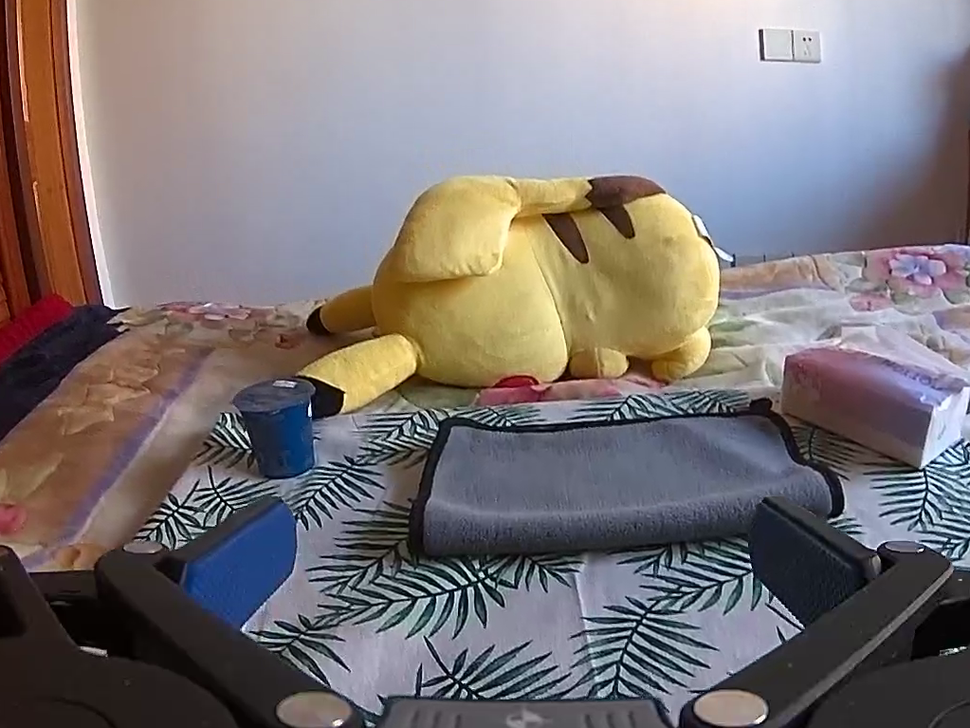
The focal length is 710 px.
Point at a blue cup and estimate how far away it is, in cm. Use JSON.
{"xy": [275, 408], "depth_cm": 53.3}
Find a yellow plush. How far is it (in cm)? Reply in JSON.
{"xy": [544, 279], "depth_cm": 75.3}
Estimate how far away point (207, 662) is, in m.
0.066
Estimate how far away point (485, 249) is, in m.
0.716
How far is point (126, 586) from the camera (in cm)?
8.0
